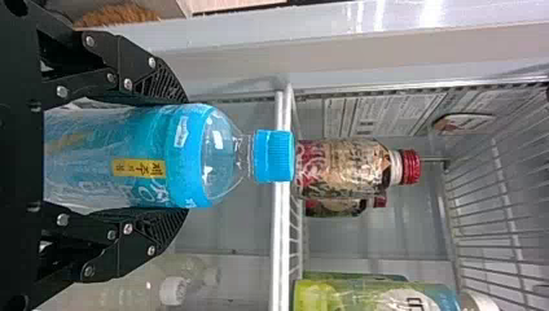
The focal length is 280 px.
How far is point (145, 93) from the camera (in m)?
0.149
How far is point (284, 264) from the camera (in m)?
0.232
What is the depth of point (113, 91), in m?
0.130
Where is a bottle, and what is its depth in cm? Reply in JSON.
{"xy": [166, 156], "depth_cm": 14.6}
